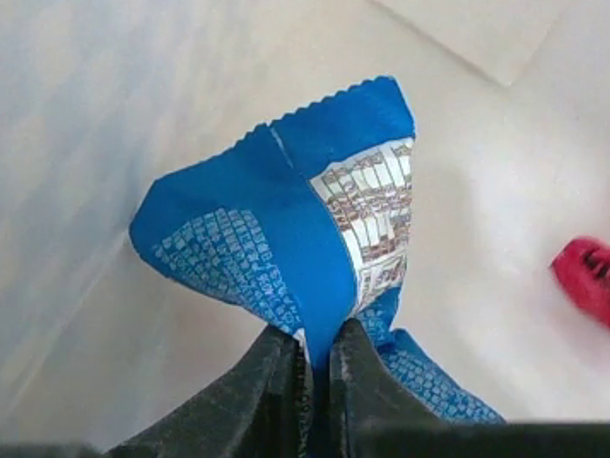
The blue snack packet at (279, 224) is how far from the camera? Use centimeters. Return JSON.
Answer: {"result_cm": 13.6}
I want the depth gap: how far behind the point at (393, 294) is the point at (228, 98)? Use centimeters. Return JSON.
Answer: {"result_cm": 13.0}
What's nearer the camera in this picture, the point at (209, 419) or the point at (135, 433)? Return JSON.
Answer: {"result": "point at (209, 419)"}
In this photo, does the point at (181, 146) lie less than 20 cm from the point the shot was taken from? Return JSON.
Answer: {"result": false}
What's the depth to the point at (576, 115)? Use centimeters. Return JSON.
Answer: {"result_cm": 29.4}
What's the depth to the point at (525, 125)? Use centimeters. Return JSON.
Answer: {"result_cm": 29.0}
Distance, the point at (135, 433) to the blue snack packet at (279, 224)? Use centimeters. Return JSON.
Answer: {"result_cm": 14.2}
